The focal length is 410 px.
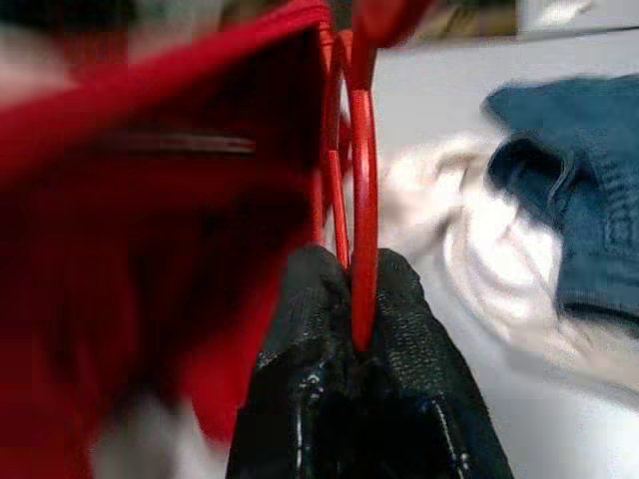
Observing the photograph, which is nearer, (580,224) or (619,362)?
(619,362)

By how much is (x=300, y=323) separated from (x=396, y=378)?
0.053 feet

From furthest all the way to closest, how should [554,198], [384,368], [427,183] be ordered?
[427,183] > [554,198] > [384,368]

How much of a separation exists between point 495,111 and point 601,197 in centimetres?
21.2

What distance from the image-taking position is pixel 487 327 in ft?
0.751

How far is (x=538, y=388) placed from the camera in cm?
20.0

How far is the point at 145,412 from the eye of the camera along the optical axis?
0.701ft

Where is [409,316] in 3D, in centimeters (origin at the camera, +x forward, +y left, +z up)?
(6.3, -1.4, -1.3)

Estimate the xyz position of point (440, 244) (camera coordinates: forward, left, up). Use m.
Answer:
(0.280, -0.085, -0.007)

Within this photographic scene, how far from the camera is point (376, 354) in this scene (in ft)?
0.196

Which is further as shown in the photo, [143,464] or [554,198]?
[554,198]

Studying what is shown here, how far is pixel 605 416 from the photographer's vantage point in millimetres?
187

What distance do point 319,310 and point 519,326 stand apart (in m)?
0.191

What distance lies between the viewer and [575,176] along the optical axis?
9.74 inches

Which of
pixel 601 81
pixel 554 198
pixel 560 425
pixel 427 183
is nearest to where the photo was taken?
pixel 560 425

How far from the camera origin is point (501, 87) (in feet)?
1.400

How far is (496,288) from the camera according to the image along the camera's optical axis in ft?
0.756

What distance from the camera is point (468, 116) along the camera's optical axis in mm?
429

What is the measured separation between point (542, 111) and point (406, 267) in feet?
1.273

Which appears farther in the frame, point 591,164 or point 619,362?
point 591,164

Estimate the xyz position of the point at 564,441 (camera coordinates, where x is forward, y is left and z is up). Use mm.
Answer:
(182, -111, -92)

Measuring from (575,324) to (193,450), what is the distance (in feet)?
0.663

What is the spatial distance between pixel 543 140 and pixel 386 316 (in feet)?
0.815
